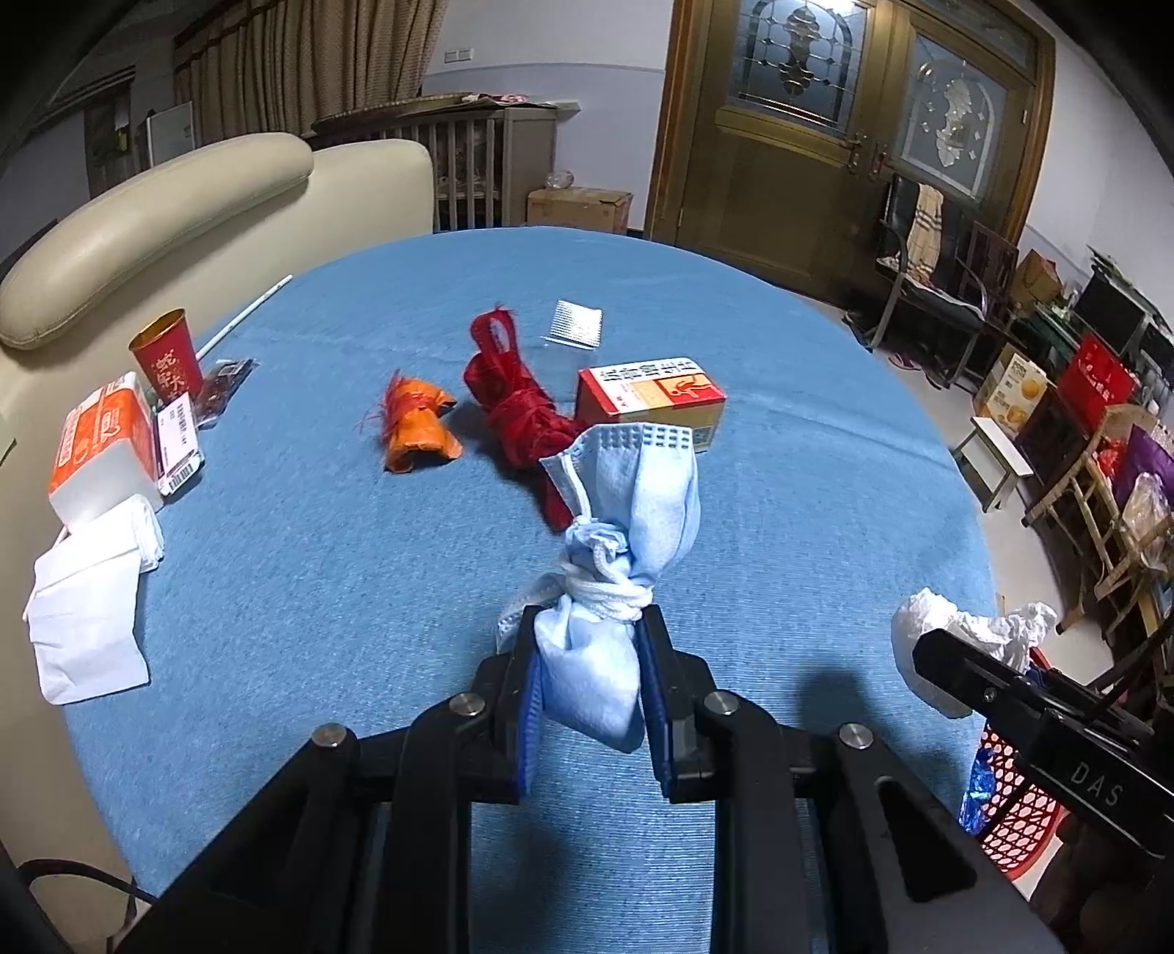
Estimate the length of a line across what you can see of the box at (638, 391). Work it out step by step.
True size: about 9.0 cm
Edge pixels: (578, 377), (721, 412)
Size in the image = sqrt((721 - 578)^2 + (412 - 377)^2) = 147 px
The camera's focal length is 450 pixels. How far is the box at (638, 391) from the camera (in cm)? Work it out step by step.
Depth = focal length * true size / size in the image = 450 * 9.0 / 147 = 27.6 cm
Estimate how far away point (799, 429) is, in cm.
32.0
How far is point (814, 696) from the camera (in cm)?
18.5
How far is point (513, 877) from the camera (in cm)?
12.8
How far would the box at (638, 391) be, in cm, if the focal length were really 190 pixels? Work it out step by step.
Depth = focal length * true size / size in the image = 190 * 9.0 / 147 = 11.6 cm
